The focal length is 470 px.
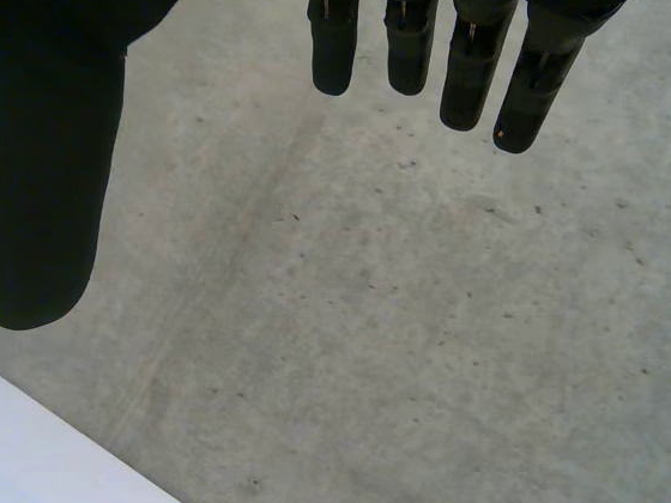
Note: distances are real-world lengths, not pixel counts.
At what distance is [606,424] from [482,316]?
0.668ft

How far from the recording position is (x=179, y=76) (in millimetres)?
734

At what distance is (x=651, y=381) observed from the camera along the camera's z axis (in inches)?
24.23

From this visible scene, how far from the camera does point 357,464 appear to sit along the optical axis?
62.9 cm

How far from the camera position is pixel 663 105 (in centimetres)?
66.6

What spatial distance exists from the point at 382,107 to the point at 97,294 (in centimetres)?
50.9

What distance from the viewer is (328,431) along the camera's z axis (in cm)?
63.8

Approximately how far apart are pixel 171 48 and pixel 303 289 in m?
0.44

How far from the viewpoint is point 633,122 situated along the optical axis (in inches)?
26.22

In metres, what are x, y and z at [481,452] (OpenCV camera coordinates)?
(0.190, 0.263, 0.620)

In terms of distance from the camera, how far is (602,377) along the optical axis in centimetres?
62.1

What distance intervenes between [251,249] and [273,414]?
0.771 ft

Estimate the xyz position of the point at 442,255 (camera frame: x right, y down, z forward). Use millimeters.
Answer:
(148, 6, 660)

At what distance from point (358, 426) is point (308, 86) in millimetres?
497

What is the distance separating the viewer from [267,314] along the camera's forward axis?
26.32 inches

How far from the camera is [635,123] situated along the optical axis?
2.183 ft

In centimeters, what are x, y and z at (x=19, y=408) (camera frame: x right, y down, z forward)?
(-44.1, 22.0, 63.3)

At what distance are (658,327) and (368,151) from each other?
45.0 centimetres
